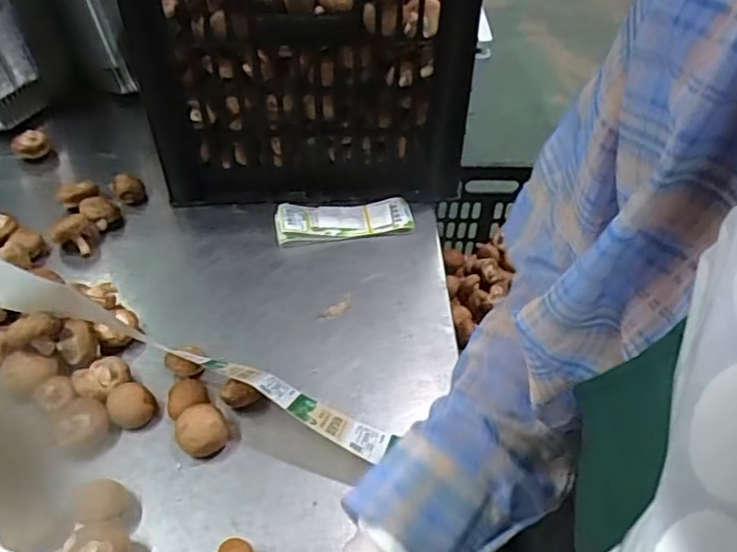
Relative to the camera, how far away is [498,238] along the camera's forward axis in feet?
4.088

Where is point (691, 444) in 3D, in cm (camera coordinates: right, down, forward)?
(5.6, 2.9, 10.6)

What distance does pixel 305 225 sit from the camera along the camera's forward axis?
73.9 centimetres

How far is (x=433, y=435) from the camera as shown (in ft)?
1.208

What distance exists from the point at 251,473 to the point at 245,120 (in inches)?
15.81

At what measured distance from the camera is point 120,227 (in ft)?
2.448

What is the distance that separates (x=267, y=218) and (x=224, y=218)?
0.053 metres

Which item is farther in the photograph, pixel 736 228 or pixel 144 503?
pixel 144 503

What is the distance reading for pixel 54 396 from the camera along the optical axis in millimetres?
561

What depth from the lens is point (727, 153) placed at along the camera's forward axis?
0.199 metres

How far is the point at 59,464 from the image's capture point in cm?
53.6

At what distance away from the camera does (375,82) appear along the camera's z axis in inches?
27.49

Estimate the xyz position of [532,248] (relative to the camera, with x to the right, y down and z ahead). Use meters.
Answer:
(0.099, -0.017, 0.376)

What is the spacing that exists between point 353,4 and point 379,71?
7.7 centimetres

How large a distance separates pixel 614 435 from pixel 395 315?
16.22 inches

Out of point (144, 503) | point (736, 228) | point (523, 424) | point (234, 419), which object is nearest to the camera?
point (736, 228)

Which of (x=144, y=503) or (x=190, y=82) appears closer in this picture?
(x=144, y=503)

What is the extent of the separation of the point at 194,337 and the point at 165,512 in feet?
0.606

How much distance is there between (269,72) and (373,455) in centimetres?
41.6

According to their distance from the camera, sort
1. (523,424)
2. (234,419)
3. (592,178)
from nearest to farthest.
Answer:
1. (592,178)
2. (523,424)
3. (234,419)

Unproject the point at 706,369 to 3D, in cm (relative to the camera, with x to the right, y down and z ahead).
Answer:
(6.0, 1.7, 10.9)

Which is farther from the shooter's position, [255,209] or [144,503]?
[255,209]

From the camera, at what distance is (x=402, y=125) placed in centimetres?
74.8
